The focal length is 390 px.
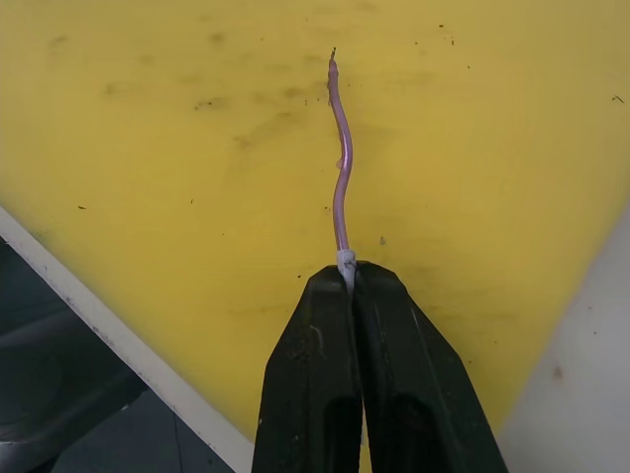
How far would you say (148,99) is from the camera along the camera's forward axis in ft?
0.479

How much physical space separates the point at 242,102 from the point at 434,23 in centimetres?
8.5

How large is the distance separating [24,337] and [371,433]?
0.960ft

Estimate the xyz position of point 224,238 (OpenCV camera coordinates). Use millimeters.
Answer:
(-31, 1, 131)

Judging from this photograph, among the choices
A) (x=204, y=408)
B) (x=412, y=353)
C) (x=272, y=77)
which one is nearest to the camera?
(x=412, y=353)

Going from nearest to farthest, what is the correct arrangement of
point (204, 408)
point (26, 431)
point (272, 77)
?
1. point (204, 408)
2. point (272, 77)
3. point (26, 431)

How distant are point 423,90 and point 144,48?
11.1 cm

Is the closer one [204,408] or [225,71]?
[204,408]

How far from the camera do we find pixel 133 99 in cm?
14.6

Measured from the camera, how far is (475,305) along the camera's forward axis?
0.404 ft

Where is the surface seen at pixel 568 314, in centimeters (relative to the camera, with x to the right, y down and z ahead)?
(9.0, 2.8, 13.5)

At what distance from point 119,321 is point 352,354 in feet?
0.307

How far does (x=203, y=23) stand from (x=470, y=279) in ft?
0.465

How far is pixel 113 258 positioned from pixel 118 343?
28 mm

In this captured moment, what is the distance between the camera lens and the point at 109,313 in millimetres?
127

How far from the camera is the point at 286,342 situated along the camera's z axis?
2.75 inches

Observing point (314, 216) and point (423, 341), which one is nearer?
point (423, 341)

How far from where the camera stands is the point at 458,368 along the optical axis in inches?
2.58

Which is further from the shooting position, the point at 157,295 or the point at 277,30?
the point at 277,30

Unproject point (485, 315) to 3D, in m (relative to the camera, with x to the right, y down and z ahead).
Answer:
(0.055, 0.025, 0.122)

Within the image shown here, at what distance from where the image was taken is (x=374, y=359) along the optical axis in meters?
0.067

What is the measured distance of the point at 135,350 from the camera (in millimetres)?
125

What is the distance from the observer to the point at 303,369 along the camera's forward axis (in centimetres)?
6.4
